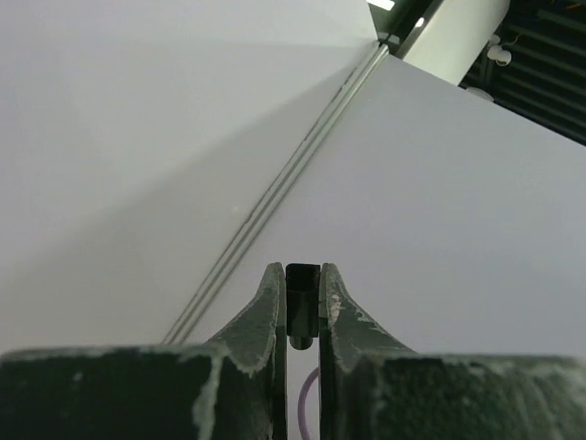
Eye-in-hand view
The camera is separated from point 231,132 by 71.0 centimeters.
Point 508,57 and point 231,132 sit about 228.3 centimeters from each other.
Comparing how far point 349,170 and point 50,269 are from the camera, the farther is point 349,170.
